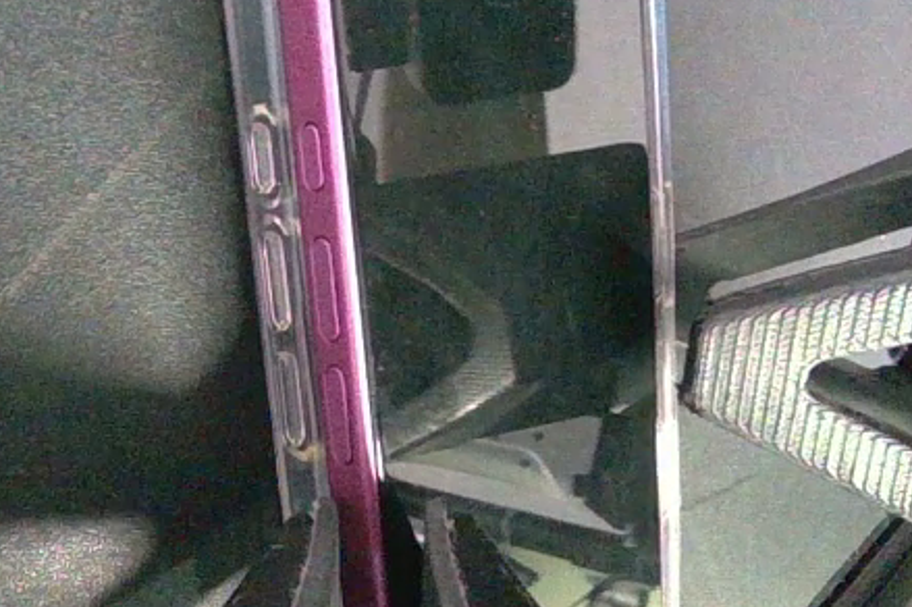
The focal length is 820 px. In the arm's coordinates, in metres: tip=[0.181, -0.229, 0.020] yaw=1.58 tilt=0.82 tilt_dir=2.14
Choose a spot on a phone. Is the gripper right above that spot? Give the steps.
Phone: at (447, 48)
Spot straight below the gripper: (378, 557)
Gap right in the picture ≈ 0.007 m
Gap up in the picture ≈ 0.058 m
Picture right, in the arm's axes = (cos(yaw), sin(yaw)) = (cos(1.58), sin(1.58)) = (-0.009, 1.000)
Picture up, in the arm's axes = (-sin(yaw), cos(yaw)) = (-1.000, -0.009)
Move = gap right × picture right + gap up × picture up = 0.007 × (-0.009, 1.000) + 0.058 × (-1.000, -0.009) = (-0.058, 0.006) m
Target = tip + move = (0.181, -0.229) + (-0.058, 0.006) = (0.123, -0.223) m
Length of the move = √((-0.058)² + 0.006²) = 0.058 m
Lined up (within 0.02 m)? 0.058 ≥ 0.02, so no
